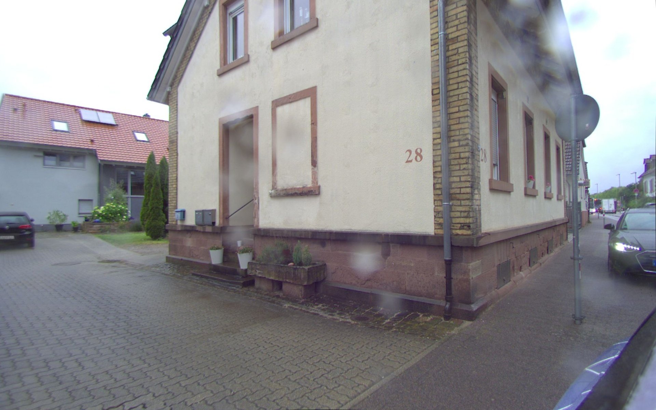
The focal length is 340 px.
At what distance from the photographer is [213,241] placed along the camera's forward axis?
8.98 metres

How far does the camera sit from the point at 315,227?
6.59 m

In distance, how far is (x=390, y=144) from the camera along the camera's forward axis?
18.3 feet

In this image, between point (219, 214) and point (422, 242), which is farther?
point (219, 214)

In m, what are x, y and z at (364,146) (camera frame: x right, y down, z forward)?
(0.72, -0.92, 5.90)

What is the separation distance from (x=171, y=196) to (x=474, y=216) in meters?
8.96

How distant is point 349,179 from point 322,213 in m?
0.85

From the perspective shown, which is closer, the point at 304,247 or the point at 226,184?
the point at 304,247

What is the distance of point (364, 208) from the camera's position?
5859mm

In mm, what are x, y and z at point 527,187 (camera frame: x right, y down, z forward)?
(4576, -290, 7606)

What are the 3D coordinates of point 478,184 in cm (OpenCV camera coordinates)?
(222, -23, 488)

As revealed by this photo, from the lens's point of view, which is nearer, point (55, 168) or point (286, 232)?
point (286, 232)

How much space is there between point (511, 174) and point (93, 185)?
27921mm

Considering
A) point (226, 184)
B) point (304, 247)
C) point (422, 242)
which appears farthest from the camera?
point (226, 184)

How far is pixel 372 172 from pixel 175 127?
7406 millimetres

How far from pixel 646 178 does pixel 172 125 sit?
78803 mm

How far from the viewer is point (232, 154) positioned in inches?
356

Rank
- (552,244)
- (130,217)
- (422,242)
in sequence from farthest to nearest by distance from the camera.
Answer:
1. (130,217)
2. (552,244)
3. (422,242)

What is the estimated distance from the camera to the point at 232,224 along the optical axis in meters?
8.90

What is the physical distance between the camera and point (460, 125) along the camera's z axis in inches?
188

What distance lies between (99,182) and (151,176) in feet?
36.8

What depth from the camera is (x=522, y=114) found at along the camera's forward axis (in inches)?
297

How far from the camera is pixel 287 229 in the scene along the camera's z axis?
22.9ft
